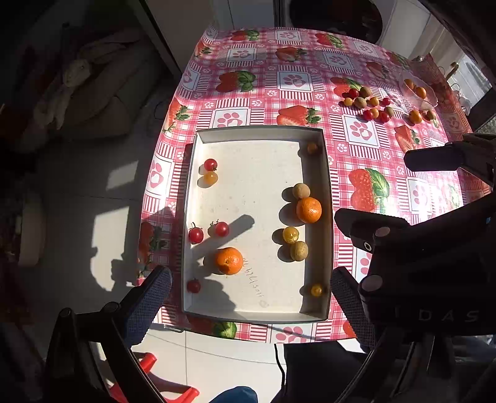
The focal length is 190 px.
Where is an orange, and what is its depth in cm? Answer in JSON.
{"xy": [309, 209], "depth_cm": 25.5}
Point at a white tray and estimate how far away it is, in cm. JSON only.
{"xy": [259, 160], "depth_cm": 31.3}
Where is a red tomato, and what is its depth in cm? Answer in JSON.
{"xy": [210, 164], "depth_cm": 30.0}
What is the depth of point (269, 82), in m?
0.349
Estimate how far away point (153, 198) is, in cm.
29.2
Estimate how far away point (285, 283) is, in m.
0.270
